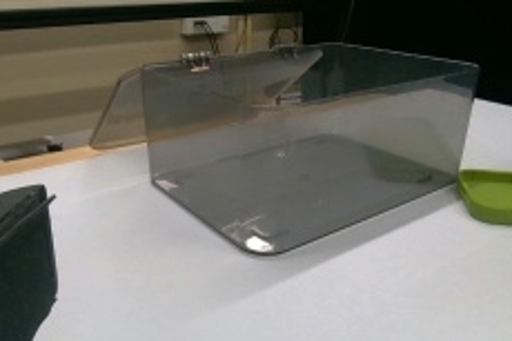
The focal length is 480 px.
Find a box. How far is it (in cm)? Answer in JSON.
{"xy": [308, 134], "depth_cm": 28.7}
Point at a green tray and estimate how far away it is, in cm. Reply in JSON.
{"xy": [495, 190], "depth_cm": 39.1}
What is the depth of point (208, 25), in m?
1.656
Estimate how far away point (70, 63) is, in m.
1.467
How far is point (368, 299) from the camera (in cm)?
26.6
